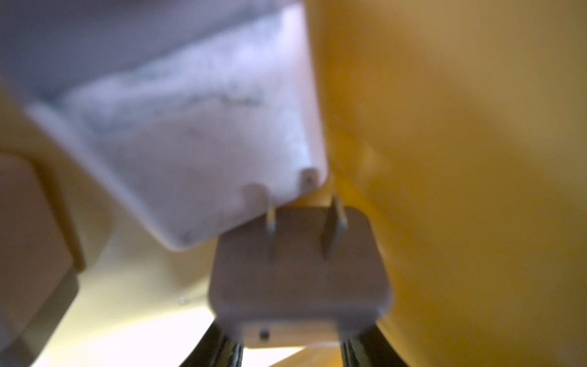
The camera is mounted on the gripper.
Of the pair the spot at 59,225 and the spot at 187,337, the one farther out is the spot at 187,337.
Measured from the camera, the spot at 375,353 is 6.0 centimetres away.
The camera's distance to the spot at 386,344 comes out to 6.2 centimetres.
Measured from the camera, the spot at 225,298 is 5.1 centimetres away.
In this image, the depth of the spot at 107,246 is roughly 7.5 centimetres.
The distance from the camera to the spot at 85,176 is 6.3 centimetres.
